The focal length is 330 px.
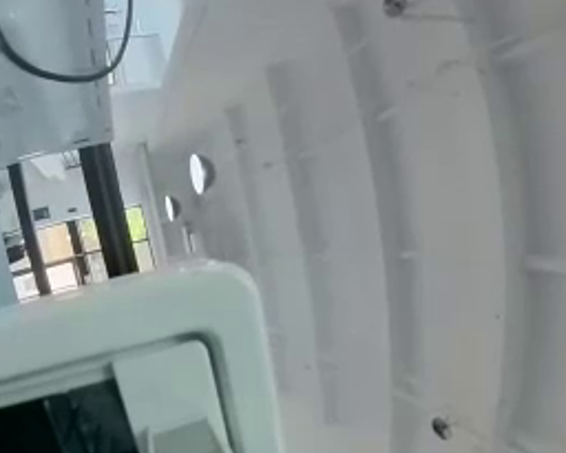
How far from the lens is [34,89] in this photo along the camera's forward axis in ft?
0.95

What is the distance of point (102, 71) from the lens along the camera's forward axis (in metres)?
0.33

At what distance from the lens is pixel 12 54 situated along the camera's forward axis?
227 millimetres

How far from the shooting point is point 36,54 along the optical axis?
0.25 meters
